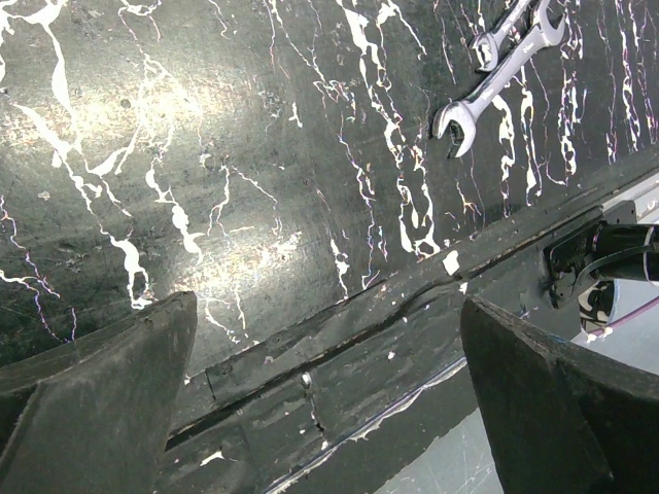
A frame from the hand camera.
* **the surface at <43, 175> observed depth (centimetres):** 21.8
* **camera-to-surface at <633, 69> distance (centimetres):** 55.4
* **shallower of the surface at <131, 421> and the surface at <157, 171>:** surface at <131, 421>
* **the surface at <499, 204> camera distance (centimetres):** 41.7
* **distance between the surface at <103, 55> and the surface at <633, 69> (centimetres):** 61.1
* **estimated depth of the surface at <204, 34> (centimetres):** 25.7
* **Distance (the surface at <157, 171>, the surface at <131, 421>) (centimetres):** 17.3
